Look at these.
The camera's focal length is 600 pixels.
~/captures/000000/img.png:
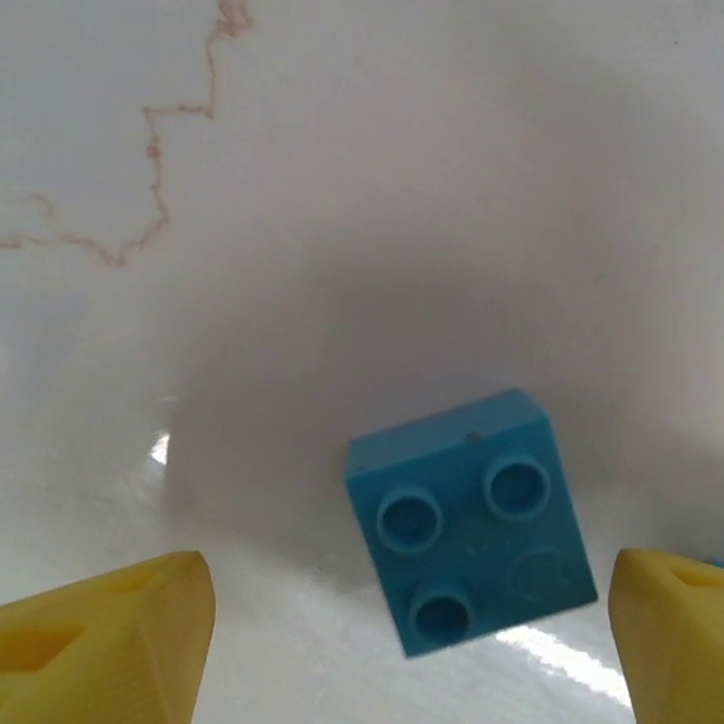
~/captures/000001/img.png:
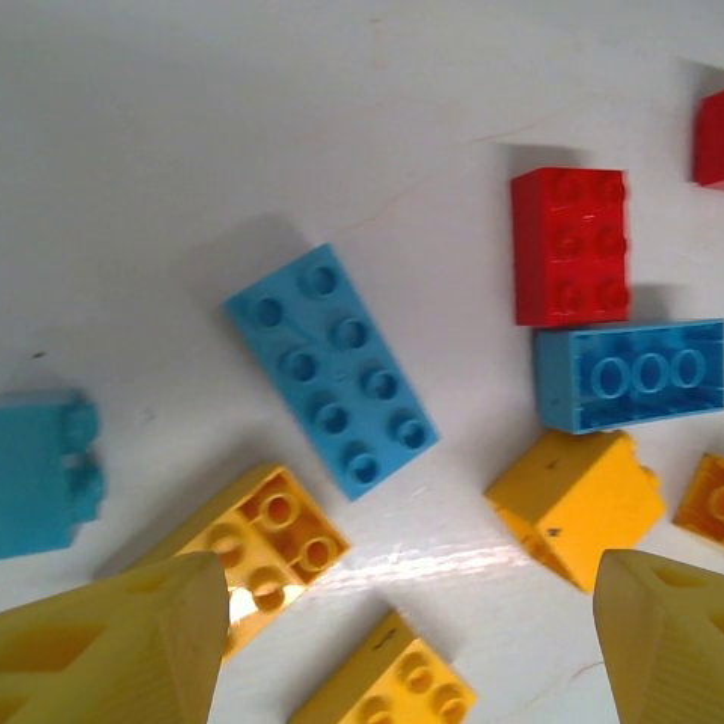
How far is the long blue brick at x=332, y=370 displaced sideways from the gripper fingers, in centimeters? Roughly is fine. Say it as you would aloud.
Left by two centimetres
